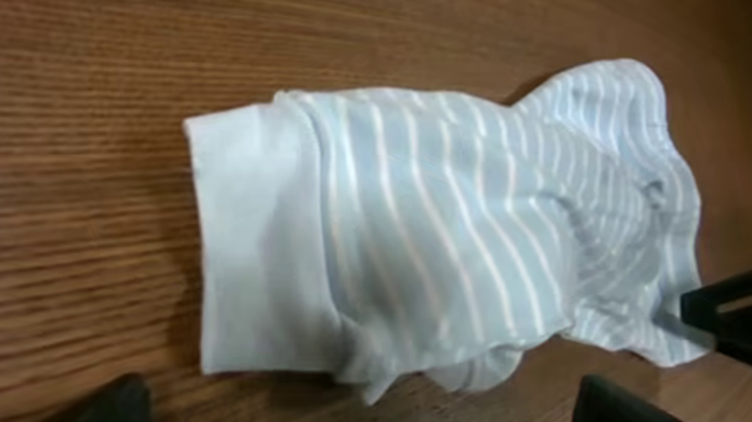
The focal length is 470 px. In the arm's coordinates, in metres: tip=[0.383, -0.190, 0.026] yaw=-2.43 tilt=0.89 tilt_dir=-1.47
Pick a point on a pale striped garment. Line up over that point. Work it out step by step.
Pale striped garment: at (441, 227)
Going straight down, the gripper lands at: (276, 381)
Error right in the picture: about 0.033 m
Error up in the picture: about 0.041 m
Picture right, in the arm's axes = (cos(yaw), sin(yaw)) = (cos(-2.43), sin(-2.43)) = (-0.757, -0.653)
Picture up, in the arm's axes = (-sin(yaw), cos(yaw)) = (0.653, -0.757)
Move = error right * picture right + error up * picture up = 0.033 * (-0.757, -0.653) + 0.041 * (0.653, -0.757) = (0.002, -0.053) m
Goal = tip + move = (0.383, -0.190) + (0.002, -0.053) = (0.385, -0.243) m
Length of the move = sqrt(0.002^2 + (-0.053)^2) = 0.053 m
Lined up before moving (within 0.02 m)? 0.053 >= 0.02, so no
